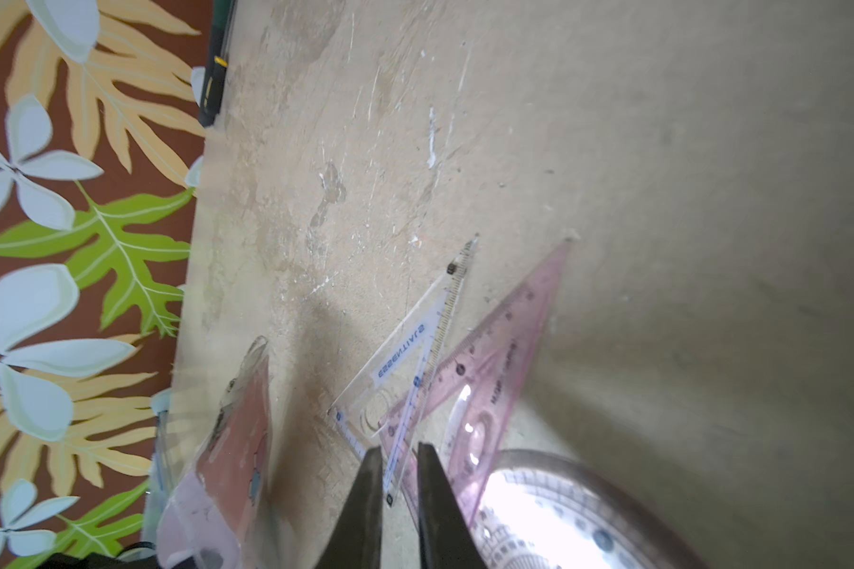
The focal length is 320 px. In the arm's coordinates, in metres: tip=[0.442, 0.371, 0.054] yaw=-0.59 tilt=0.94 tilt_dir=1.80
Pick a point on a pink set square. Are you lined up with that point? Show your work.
Pink set square: at (489, 363)
Where the gripper would land if lowered vertically: (472, 435)
Offset right in the picture ≈ 0.009 m
Offset up in the picture ≈ 0.026 m
Picture right, in the arm's axes = (cos(yaw), sin(yaw)) = (cos(-0.59), sin(-0.59)) = (0.831, -0.556)
Picture up, in the arm's axes = (-sin(yaw), cos(yaw)) = (0.556, 0.831)
Move = offset right * picture right + offset up * picture up = 0.009 * (0.831, -0.556) + 0.026 * (0.556, 0.831) = (0.022, 0.017) m
Goal = tip + move = (0.442, 0.371) + (0.022, 0.017) = (0.464, 0.388) m
Length of the move = sqrt(0.022^2 + 0.017^2) = 0.028 m
Lined up (within 0.02 m)? 0.028 >= 0.02, so no
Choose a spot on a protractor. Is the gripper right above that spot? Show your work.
Protractor: at (558, 513)
Where the gripper would land if lowered vertically: (472, 435)
Offset right in the picture ≈ 0.031 m
Offset up in the picture ≈ -0.015 m
Picture right, in the arm's axes = (cos(yaw), sin(yaw)) = (cos(-0.59), sin(-0.59)) = (0.831, -0.556)
Picture up, in the arm's axes = (-sin(yaw), cos(yaw)) = (0.556, 0.831)
Move = offset right * picture right + offset up * picture up = 0.031 * (0.831, -0.556) + (-0.015) * (0.556, 0.831) = (0.017, -0.030) m
Goal = tip + move = (0.442, 0.371) + (0.017, -0.030) = (0.459, 0.341) m
Length of the move = sqrt(0.017^2 + (-0.030)^2) = 0.034 m
Lined up (within 0.02 m)? 0.034 >= 0.02, so no
